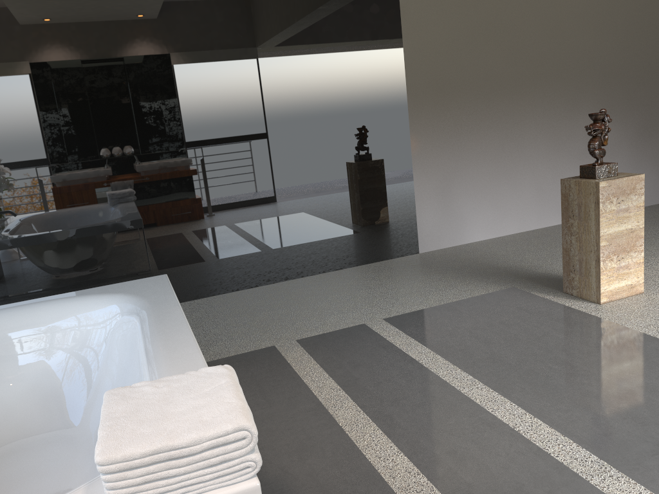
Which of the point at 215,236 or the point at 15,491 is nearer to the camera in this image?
the point at 15,491

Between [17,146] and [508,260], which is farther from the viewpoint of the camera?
[508,260]

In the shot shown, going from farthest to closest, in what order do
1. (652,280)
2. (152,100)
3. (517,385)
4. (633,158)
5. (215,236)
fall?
1. (633,158)
2. (215,236)
3. (152,100)
4. (652,280)
5. (517,385)

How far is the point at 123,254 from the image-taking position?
3.96m

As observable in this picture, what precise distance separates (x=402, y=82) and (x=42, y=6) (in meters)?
2.55

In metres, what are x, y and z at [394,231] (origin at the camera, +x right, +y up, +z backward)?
(0.53, 0.08, -4.68)

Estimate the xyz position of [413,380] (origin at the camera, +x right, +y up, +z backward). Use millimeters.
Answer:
(378, -627, -2568)

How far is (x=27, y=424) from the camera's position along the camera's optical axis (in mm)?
2423

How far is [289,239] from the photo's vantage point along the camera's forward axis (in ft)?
14.3

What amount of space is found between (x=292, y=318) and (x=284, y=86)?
1726 millimetres

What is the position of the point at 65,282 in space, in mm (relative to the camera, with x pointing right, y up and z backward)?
(-1778, -279, -3850)

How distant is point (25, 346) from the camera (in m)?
2.55

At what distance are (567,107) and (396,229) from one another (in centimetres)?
197

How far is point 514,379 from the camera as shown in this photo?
2.47m

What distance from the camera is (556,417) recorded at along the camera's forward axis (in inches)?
84.7

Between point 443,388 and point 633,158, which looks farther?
point 633,158

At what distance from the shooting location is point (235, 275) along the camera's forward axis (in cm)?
426

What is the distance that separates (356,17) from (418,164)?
1236mm

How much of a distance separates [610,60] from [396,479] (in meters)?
4.73

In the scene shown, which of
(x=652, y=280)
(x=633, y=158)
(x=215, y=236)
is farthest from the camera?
(x=633, y=158)

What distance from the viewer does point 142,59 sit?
380cm

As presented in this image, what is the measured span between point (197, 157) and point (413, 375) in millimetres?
2282

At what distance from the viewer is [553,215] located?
5.25 metres
